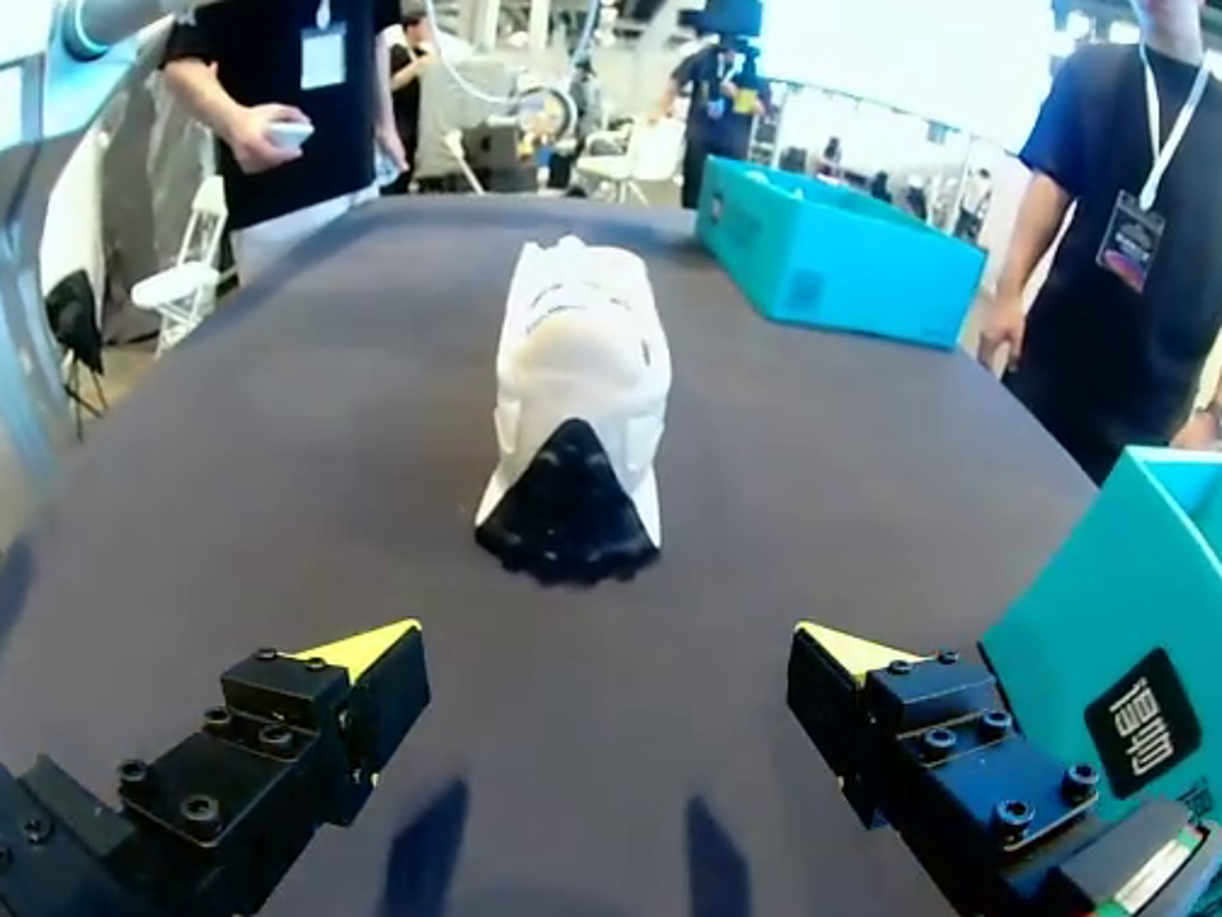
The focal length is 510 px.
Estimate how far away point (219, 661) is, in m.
0.167
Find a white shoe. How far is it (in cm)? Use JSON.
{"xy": [585, 372], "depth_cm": 19.5}
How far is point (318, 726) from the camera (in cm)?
6.4
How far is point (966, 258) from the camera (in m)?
0.493
